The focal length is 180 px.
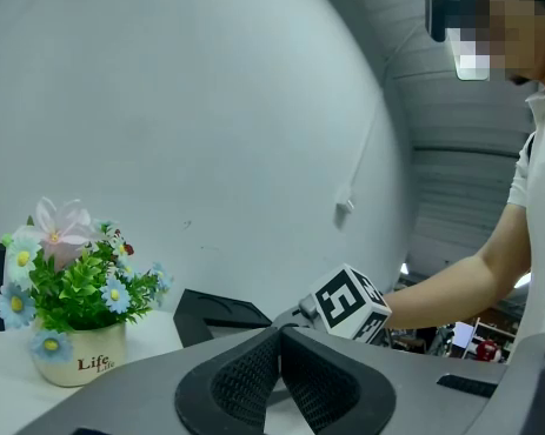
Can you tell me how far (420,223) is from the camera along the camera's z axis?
2401 mm

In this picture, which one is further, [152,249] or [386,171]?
[386,171]

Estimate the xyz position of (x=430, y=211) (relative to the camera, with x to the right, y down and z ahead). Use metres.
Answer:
(2.256, -0.160, 2.082)

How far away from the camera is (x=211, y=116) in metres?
0.381

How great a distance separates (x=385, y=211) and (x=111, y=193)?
139.2cm

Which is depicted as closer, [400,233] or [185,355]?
[185,355]

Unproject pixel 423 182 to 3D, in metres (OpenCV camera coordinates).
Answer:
(1.828, -0.477, 1.807)

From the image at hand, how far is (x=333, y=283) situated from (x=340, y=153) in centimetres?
64.9

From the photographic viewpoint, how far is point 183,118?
34.3 cm

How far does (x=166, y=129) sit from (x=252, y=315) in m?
0.463

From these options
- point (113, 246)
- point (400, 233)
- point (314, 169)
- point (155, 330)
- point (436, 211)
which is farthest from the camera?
point (436, 211)

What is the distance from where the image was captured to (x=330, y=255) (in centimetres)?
75.9

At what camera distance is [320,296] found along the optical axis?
0.656ft

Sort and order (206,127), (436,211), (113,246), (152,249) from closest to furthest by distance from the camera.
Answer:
(113,246) → (152,249) → (206,127) → (436,211)

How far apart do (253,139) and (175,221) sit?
0.284m

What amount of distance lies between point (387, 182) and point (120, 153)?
4.417 feet

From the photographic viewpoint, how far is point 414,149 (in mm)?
1542

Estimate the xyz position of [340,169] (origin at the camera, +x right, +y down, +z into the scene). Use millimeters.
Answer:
(283, -204, 718)

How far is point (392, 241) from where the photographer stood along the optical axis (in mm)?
1391

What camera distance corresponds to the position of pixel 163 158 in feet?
1.087

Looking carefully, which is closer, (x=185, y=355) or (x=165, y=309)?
(x=185, y=355)

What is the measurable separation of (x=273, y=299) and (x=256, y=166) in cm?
43.7

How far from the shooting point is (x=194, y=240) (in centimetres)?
39.2
